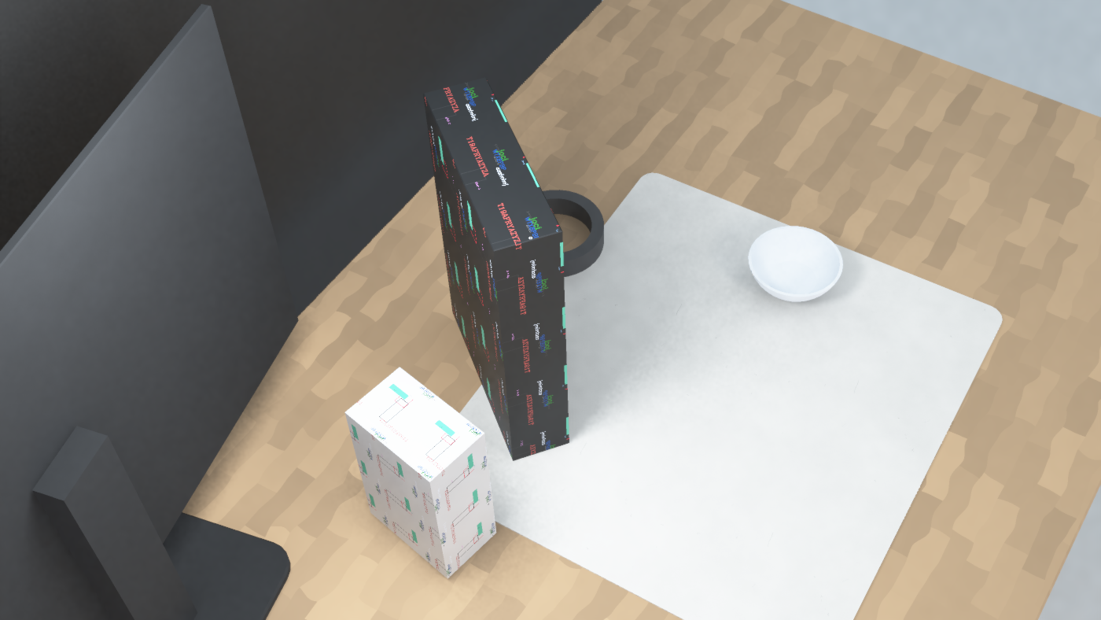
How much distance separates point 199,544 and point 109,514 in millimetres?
230

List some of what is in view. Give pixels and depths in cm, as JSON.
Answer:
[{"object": "bowl", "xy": [795, 263], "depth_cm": 138.0}]

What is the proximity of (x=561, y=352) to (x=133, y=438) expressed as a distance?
351 millimetres

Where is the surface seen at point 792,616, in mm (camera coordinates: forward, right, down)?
(1141, 203, 258)

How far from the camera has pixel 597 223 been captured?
54.94 inches

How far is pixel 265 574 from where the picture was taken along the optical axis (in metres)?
1.170

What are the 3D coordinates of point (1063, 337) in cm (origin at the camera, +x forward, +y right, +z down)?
(131.8, 49.8, 2.7)

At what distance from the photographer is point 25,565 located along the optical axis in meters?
0.932

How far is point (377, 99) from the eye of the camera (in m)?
1.466

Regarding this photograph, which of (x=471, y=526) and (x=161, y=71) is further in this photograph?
(x=471, y=526)

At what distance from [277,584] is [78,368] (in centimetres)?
31.7

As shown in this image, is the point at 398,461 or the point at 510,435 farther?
the point at 510,435

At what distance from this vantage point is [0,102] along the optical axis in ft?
3.351

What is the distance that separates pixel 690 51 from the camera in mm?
1597

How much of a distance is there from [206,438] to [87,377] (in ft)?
0.683

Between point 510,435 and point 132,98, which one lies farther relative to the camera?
point 510,435

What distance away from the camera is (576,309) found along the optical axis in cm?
135.5

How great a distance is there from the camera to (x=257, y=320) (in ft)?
3.862
